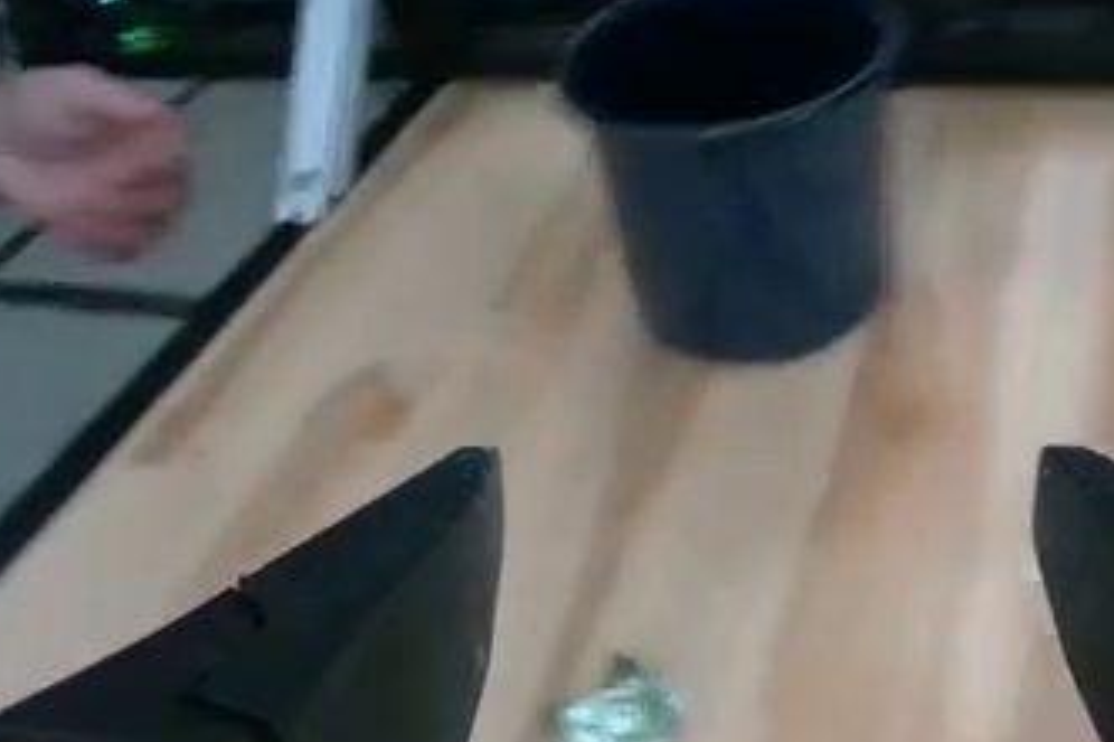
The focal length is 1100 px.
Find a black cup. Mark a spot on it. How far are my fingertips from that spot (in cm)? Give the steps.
Where the fingertips would meet: at (793, 506), depth ≈ 10.9 cm
Black cup: at (733, 68), depth ≈ 34.9 cm
Ahead = object depth - fingertip depth = 34.9 - 10.9 = 24.0 cm
Right of the fingertips ≈ 0.4 cm
Down from the fingertips ≈ -9.8 cm
Distance = √(ahead² + right² + down²) = √(24.0² + 0.4² + (-9.8)²) = 25.9 cm
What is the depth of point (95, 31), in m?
0.596
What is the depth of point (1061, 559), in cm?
10.3
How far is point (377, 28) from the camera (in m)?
0.502
